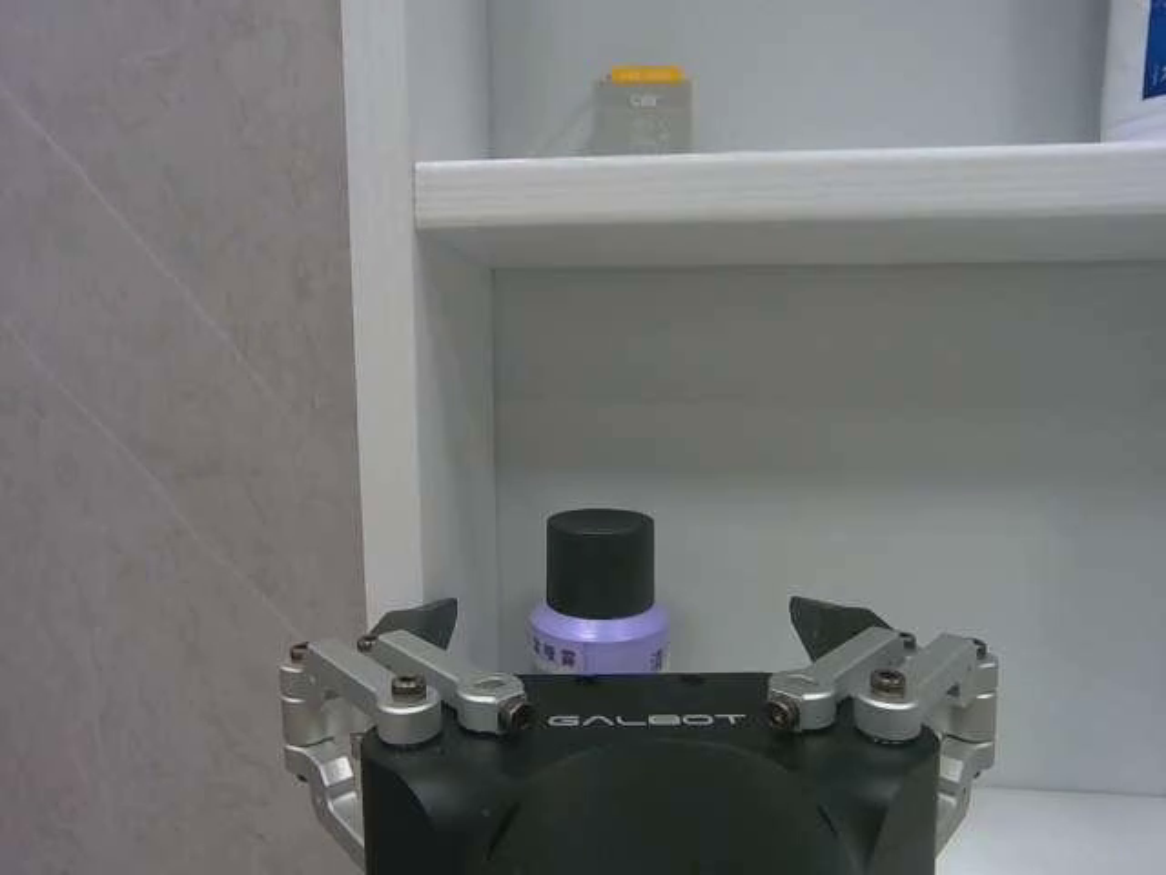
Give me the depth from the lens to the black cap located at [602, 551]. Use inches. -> Around 8.5 in
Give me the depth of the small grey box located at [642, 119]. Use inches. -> Around 9.1 in
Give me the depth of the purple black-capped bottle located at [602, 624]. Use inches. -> Around 8.5 in
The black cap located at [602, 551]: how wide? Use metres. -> Around 0.033 m
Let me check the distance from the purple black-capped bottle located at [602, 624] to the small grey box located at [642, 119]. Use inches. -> Around 6.3 in
